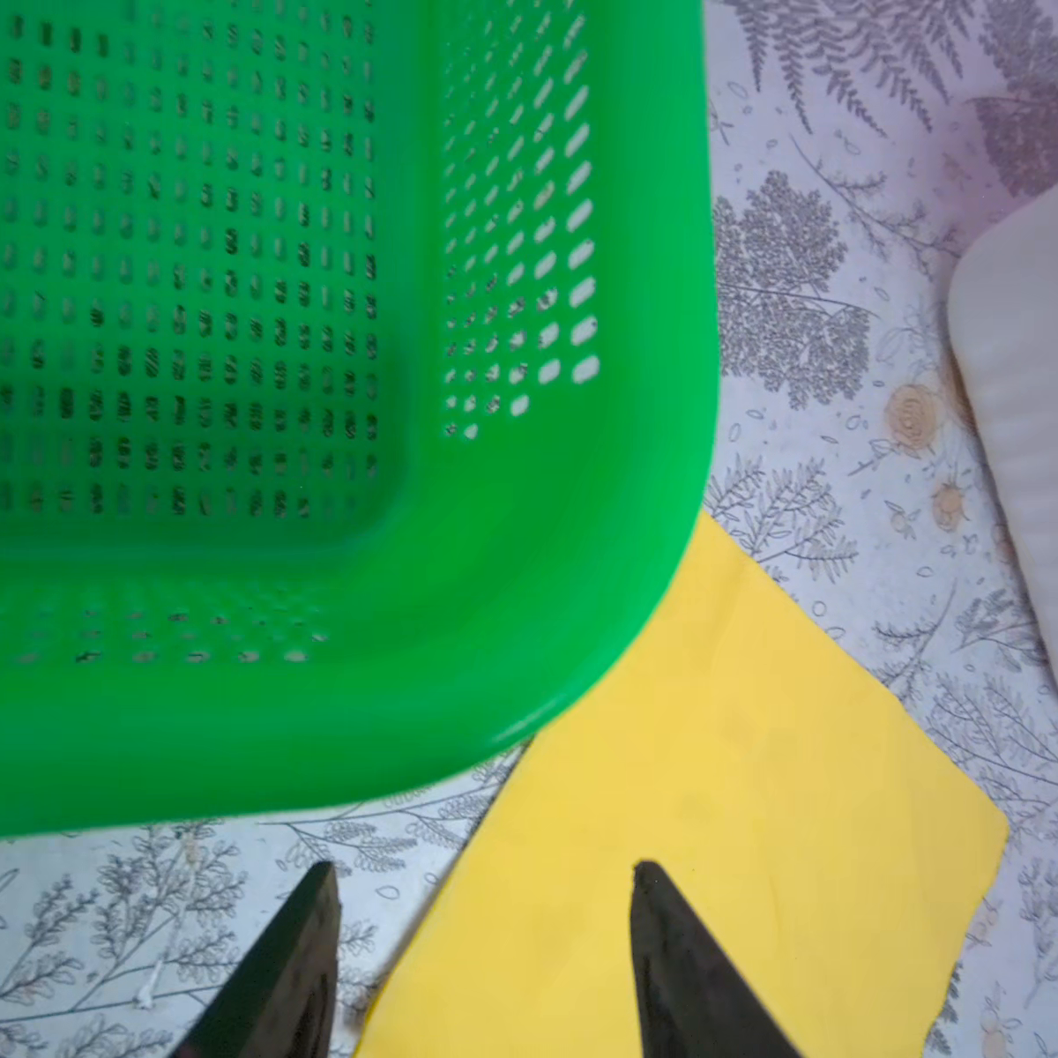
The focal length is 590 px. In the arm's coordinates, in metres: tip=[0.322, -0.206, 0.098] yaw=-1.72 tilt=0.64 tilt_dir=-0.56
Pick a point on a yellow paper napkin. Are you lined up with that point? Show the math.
Yellow paper napkin: at (739, 762)
Going straight down, the gripper lands at: (399, 773)
Gap right in the picture: about 0.123 m
Gap up in the picture: about -0.006 m
Picture right, in the arm's axes = (cos(yaw), sin(yaw)) = (cos(-1.72), sin(-1.72)) = (-0.149, -0.989)
Picture up, in the arm's axes = (-sin(yaw), cos(yaw)) = (0.989, -0.149)
Move = gap right * picture right + gap up * picture up = 0.123 * (-0.149, -0.989) + (-0.006) * (0.989, -0.149) = (-0.024, -0.121) m
Goal = tip + move = (0.322, -0.206) + (-0.024, -0.121) = (0.298, -0.327) m
Length of the move = sqrt((-0.024)^2 + (-0.121)^2) = 0.123 m
Lined up (within 0.02 m)? 0.123 >= 0.02, so no
